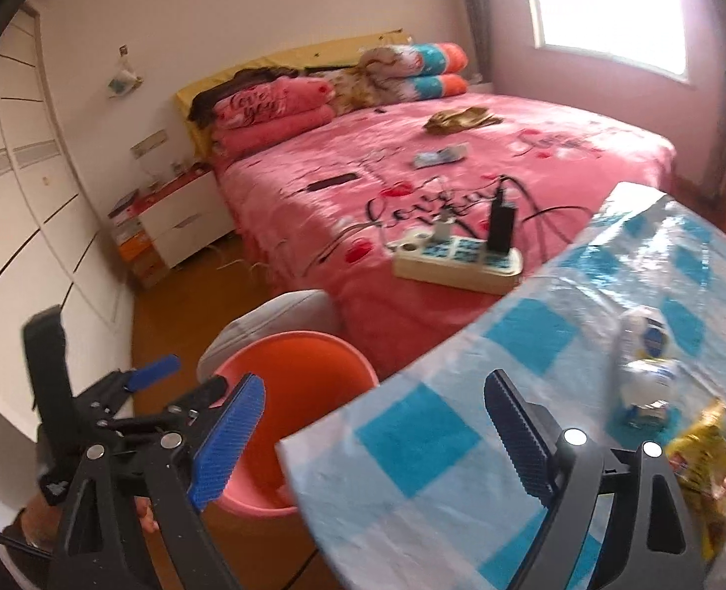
In camera coordinates, pixel 514,169 has a depth of 63.0 centimeters.
The camera depth at pixel 525,368 is 17.6 centimeters.
Between pixel 514,169 and pixel 525,368, the distance is 63.1 centimeters.
Pixel 366,238 and pixel 192,87 sit about 181.7 centimeters from each other.
Measured from the camera, the farther of pixel 358,177 and pixel 366,238 is pixel 358,177.
The depth of pixel 581,241 is 25.4 centimeters.
Along the camera's viewing axis, pixel 352,303 is 46.8 centimeters out.
Measured point to point, pixel 581,241 and pixel 352,303 are 33.0 centimeters apart.
